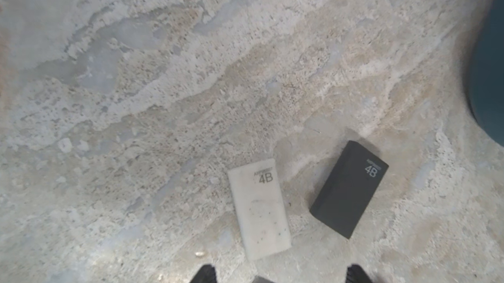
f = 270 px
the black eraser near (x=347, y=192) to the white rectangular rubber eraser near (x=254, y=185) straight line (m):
0.050
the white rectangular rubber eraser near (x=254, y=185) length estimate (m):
0.044
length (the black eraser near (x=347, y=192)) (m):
0.043
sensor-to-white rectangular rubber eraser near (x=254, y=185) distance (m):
0.133
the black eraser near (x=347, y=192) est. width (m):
0.026
